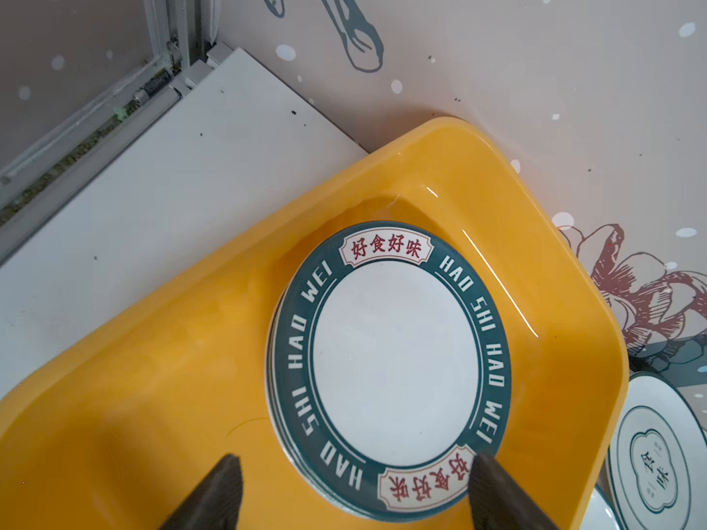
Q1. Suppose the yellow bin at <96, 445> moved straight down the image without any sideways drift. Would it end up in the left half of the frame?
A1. yes

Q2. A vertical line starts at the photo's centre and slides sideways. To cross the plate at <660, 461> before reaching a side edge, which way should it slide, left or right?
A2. right

